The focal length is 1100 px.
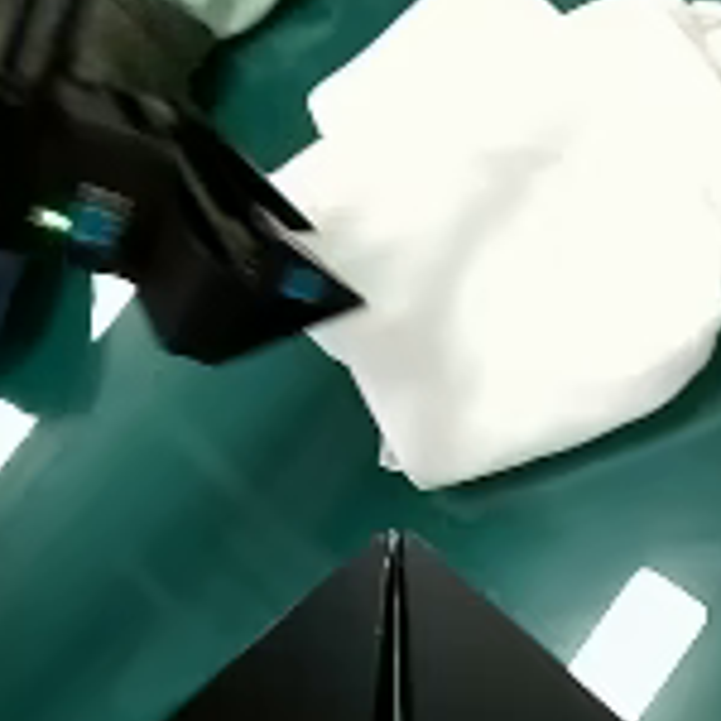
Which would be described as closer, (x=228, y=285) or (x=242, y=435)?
(x=228, y=285)

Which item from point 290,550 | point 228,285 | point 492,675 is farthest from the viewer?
point 290,550

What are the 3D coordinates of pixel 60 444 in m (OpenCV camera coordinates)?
(-0.181, 0.051, 0.658)

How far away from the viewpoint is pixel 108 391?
0.66 m

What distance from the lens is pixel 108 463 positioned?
63.5cm

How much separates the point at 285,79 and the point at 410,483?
297 mm

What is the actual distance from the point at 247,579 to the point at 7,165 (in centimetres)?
26.8

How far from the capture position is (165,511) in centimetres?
60.1

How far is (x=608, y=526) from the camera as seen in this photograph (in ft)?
1.60

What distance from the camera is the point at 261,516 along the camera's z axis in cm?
57.2

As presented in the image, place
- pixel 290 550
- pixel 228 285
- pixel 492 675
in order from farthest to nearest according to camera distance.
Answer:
1. pixel 290 550
2. pixel 228 285
3. pixel 492 675

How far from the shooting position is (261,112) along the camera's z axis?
2.303 ft

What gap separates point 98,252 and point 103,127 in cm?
4.3

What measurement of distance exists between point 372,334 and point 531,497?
0.347 feet

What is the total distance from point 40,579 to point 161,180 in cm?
32.6

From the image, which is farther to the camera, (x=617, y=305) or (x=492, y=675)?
(x=617, y=305)

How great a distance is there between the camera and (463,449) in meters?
0.49

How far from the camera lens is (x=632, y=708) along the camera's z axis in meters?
0.45

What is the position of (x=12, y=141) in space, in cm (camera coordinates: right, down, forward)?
(-11.5, -7.2, 36.5)

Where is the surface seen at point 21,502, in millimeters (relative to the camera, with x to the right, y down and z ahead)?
(-203, 85, 654)

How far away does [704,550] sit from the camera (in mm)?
466

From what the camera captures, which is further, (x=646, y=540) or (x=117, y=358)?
(x=117, y=358)
